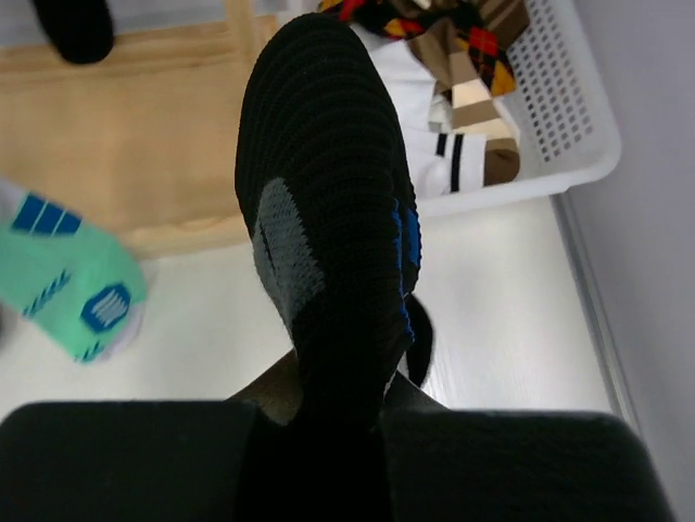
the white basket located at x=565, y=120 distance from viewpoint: 42.2 centimetres
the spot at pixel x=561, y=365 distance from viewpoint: 43.5 centimetres
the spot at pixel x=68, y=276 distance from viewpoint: 33.2 centimetres
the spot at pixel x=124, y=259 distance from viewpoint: 38.5 centimetres
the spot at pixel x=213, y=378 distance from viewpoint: 42.0 centimetres
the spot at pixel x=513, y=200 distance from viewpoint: 36.8 centimetres
